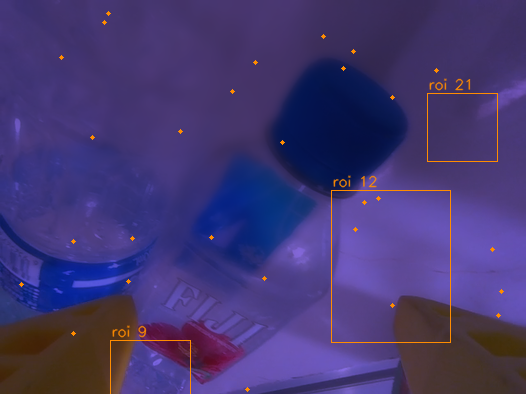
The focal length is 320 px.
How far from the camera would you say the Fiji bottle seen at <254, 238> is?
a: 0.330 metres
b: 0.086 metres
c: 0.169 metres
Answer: b
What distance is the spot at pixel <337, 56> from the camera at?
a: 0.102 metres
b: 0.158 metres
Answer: a
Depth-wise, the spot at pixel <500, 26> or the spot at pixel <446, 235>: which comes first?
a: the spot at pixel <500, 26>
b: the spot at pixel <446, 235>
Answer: a
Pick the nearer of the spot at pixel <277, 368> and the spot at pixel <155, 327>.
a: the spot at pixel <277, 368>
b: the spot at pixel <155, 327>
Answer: b
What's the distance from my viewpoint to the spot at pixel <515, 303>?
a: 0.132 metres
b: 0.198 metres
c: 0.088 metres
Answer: a
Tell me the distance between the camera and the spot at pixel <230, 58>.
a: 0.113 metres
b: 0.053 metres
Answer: a
